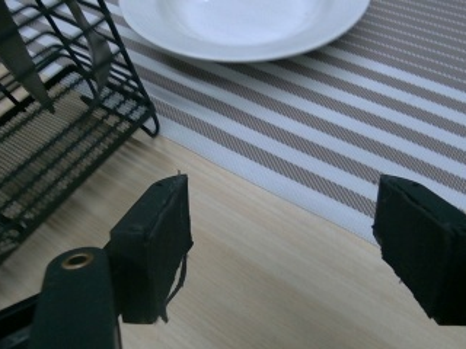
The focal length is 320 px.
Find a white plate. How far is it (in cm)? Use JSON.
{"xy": [222, 31], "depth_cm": 27.3}
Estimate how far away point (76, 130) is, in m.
0.229
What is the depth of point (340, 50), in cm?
26.9
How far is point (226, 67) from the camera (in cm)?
26.0
